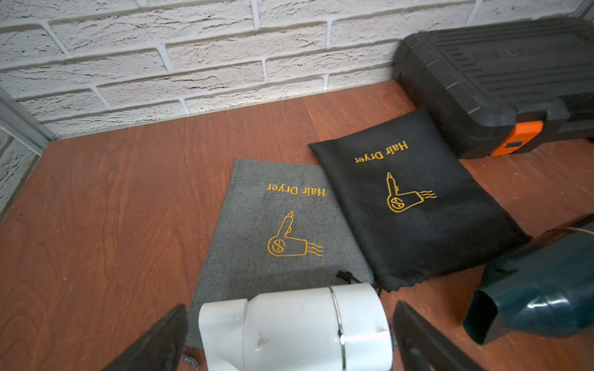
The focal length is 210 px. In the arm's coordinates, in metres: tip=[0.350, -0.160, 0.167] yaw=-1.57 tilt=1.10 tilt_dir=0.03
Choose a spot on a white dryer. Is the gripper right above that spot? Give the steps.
White dryer: pixel (305, 327)
Going straight down, the gripper lands at: (298, 328)
Gap right in the picture ≈ 0.006 m
Gap up in the picture ≈ 0.000 m
Picture right, in the arm's axes = (cos(yaw), sin(yaw)) = (cos(-1.57), sin(-1.57)) = (0.001, -1.000)
Picture up, in the arm's axes = (-sin(yaw), cos(yaw)) = (1.000, 0.001)
Move = gap right * picture right + gap up * picture up = 0.006 * (0.001, -1.000) + 0.000 * (1.000, 0.001) = (0.000, -0.006) m
Target = tip + move = (0.350, -0.160) + (0.000, -0.006) = (0.350, -0.166) m
Length of the move = sqrt(0.000^2 + (-0.006)^2) = 0.006 m
Lined up (within 0.02 m)? 0.006 < 0.02, so yes
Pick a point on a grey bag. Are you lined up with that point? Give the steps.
Grey bag: pixel (273, 225)
Going straight down, the gripper lands at: (298, 328)
Gap right in the picture ≈ -0.035 m
Gap up in the picture ≈ 0.120 m
Picture right, in the arm's axes = (cos(yaw), sin(yaw)) = (cos(-1.57), sin(-1.57)) = (0.001, -1.000)
Picture up, in the arm's axes = (-sin(yaw), cos(yaw)) = (1.000, 0.001)
Move = gap right * picture right + gap up * picture up = -0.035 * (0.001, -1.000) + 0.120 * (1.000, 0.001) = (0.120, 0.035) m
Target = tip + move = (0.350, -0.160) + (0.120, 0.035) = (0.470, -0.125) m
Length of the move = sqrt(0.120^2 + 0.035^2) = 0.125 m
Lined up (within 0.02 m)? 0.125 >= 0.02, so no
